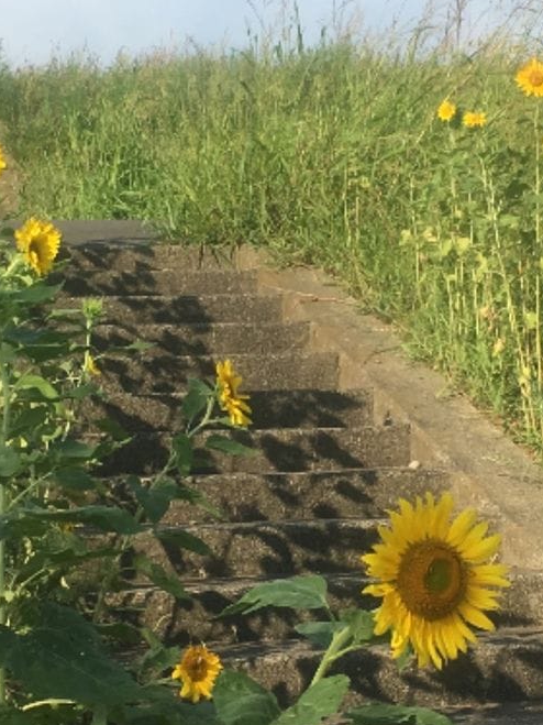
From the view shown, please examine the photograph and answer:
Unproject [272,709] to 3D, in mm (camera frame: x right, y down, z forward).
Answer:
(1, 540, 2524)

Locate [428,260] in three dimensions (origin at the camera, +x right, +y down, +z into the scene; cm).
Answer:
(67, -44, 694)

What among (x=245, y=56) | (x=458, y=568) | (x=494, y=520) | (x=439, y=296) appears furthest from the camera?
(x=245, y=56)

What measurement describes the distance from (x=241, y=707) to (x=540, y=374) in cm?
346

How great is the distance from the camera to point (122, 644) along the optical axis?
463cm

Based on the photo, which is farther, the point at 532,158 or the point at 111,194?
the point at 111,194

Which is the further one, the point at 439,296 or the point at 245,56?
the point at 245,56

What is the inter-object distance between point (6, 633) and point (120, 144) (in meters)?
8.17

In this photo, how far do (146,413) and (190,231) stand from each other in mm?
1963

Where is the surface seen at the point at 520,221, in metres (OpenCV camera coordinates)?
(0.92, -0.52, 6.00)

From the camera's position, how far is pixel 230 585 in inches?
192

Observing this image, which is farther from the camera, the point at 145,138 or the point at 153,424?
the point at 145,138

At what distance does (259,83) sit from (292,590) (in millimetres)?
6866

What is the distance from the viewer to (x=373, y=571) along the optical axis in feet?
8.39

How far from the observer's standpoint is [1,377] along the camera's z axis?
10.7 ft

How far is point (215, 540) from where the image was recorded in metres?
5.13

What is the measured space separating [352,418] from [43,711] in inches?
135

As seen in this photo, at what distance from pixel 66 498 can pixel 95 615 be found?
0.94 meters

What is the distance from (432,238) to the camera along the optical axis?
253 inches

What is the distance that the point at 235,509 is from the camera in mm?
5497

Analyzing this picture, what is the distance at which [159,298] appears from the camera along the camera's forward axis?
23.5 feet

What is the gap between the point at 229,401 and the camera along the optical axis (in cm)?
397

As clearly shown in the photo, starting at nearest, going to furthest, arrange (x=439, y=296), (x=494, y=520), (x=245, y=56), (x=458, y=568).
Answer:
(x=458, y=568), (x=494, y=520), (x=439, y=296), (x=245, y=56)
